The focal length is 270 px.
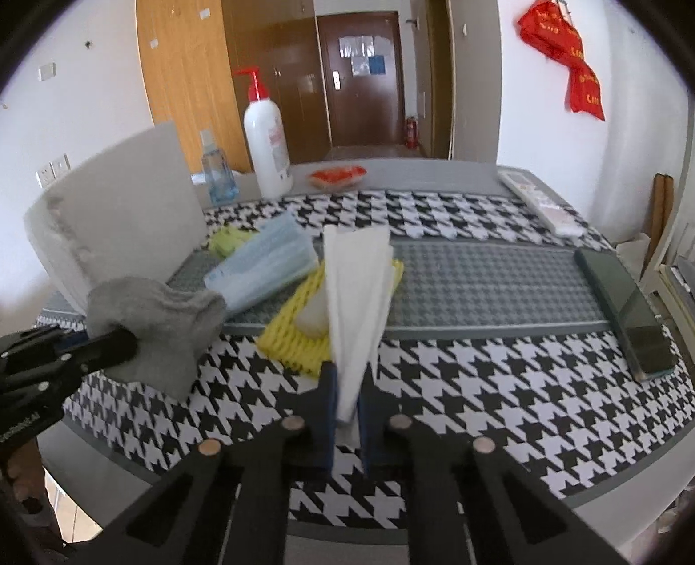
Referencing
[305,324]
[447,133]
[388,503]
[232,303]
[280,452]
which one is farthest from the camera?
[447,133]

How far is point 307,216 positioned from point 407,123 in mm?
3518

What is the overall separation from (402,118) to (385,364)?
3815 mm

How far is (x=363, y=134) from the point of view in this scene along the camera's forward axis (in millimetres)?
3359

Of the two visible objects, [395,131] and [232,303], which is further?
[395,131]

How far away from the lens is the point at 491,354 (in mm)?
156

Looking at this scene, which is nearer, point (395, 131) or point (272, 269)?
point (272, 269)

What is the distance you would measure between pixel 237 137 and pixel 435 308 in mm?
1449

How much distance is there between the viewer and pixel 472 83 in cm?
112.8

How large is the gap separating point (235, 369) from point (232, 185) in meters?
0.343

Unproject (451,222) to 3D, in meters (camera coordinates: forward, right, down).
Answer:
(0.281, 0.115, -0.067)

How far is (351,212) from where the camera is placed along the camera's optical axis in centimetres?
31.5

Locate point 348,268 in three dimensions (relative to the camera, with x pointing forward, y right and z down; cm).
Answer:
(14.7, 0.1, -0.7)

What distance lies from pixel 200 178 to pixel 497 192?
1473 millimetres

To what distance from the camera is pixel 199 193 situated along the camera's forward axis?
0.464 meters

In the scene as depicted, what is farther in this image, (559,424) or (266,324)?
(266,324)

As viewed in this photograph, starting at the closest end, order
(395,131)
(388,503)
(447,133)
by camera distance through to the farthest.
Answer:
(388,503) → (447,133) → (395,131)

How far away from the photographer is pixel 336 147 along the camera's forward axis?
347.0 cm

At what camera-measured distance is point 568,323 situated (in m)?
0.163

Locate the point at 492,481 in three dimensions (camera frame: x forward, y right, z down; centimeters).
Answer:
(4.8, 3.7, 4.9)

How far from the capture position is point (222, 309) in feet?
0.537

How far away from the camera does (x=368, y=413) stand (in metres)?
0.085

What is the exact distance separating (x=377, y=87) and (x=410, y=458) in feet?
12.693
